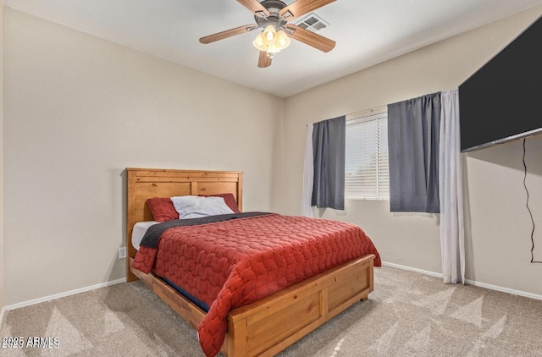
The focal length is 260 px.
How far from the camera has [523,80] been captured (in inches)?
73.0

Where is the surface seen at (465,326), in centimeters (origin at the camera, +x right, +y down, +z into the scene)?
(141, 107, 191)

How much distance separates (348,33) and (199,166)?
240cm

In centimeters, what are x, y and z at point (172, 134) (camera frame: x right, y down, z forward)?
(-125, -56, 336)

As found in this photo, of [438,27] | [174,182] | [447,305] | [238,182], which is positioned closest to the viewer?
[447,305]

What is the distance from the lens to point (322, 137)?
13.2 ft

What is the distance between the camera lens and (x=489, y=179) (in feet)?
8.52

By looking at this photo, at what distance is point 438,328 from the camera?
189 cm

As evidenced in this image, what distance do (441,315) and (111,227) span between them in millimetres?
3200

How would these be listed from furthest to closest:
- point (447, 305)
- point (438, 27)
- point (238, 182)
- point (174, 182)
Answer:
point (238, 182)
point (174, 182)
point (438, 27)
point (447, 305)

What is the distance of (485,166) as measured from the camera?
8.61 ft

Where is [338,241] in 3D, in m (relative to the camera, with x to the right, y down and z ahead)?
(0.55, 0.51, 2.15)

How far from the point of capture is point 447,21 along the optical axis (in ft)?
8.42

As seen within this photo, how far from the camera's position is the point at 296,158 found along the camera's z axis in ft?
14.9

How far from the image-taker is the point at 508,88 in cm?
203

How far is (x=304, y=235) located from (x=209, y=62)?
2.57m

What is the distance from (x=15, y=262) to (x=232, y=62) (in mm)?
3022

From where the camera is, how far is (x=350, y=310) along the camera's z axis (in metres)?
2.18

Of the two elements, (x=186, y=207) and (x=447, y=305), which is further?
(x=186, y=207)

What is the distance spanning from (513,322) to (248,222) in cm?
222

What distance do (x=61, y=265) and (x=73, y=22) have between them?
2329mm

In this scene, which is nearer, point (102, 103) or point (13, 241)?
point (13, 241)

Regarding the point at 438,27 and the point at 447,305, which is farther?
the point at 438,27
